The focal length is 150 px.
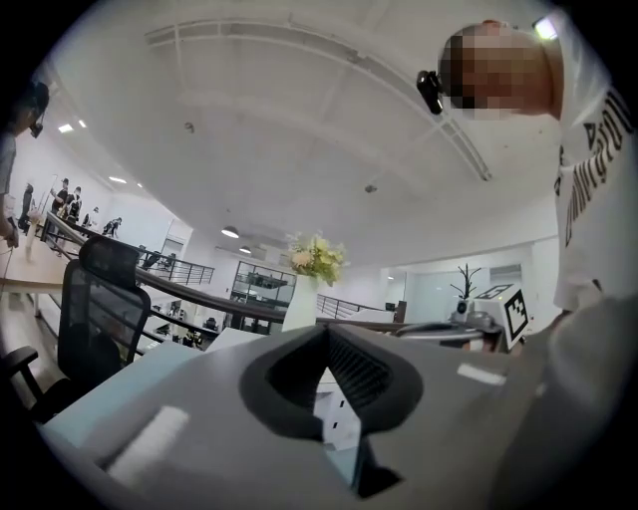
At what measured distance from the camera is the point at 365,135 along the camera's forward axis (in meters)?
2.002

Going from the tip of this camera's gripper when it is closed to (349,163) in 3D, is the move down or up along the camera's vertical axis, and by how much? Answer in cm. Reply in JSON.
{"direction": "up", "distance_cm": 173.0}

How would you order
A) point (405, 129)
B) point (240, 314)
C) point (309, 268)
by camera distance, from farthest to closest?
point (405, 129) → point (240, 314) → point (309, 268)

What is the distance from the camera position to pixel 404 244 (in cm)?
342.1

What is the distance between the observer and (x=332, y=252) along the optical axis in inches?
16.92

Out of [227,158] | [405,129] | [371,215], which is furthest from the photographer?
[371,215]

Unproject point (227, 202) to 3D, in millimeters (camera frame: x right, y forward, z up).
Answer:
(-2773, 3914, 1505)

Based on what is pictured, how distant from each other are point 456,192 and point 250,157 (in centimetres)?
433.7

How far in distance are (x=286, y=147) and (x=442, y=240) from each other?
11.695ft

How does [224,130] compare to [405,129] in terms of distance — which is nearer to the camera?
[405,129]

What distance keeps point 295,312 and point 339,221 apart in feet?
13.301

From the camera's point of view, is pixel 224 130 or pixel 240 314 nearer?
pixel 240 314

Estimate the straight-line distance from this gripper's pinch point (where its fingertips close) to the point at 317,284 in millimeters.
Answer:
319

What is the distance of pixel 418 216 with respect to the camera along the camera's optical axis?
3.273m

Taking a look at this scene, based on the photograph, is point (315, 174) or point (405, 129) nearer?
point (405, 129)

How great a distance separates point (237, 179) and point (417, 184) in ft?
13.195

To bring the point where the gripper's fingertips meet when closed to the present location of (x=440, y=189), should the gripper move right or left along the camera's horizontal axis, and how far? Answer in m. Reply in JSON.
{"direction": "right", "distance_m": 2.488}

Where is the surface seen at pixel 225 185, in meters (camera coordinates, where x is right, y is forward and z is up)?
(-2.465, 3.306, 1.747)

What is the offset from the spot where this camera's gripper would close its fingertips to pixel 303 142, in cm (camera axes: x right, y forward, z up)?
(-32.4, 216.7, 198.9)

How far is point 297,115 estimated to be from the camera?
182.7cm

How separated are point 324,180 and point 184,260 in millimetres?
4978

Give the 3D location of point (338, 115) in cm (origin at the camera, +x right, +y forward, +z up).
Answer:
(24.9, 176.4, 206.3)

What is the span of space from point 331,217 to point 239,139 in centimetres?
286.5

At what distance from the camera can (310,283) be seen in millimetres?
419

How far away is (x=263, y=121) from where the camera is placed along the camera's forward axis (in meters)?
1.912

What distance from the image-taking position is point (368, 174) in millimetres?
2691

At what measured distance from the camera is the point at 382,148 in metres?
2.148
